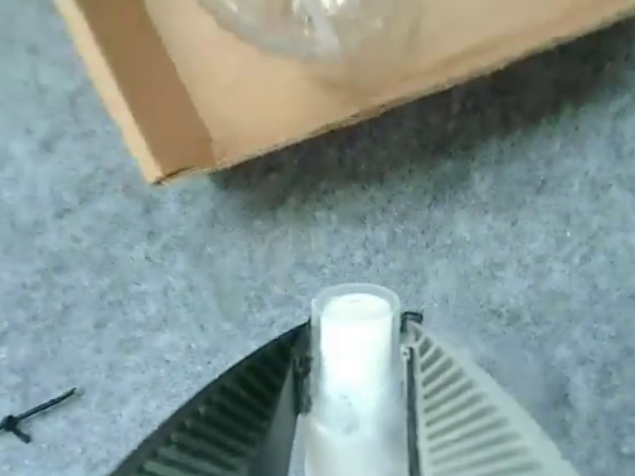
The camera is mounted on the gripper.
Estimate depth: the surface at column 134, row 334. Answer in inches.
approx. 8.3 inches
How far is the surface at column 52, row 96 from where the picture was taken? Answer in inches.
approx. 7.5 inches
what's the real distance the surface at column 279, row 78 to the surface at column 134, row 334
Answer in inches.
approx. 4.2 inches
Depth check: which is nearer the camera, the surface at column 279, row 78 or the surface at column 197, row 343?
the surface at column 279, row 78
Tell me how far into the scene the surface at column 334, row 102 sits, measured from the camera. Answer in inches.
approx. 7.0 inches
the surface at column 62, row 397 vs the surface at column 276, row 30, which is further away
the surface at column 62, row 397
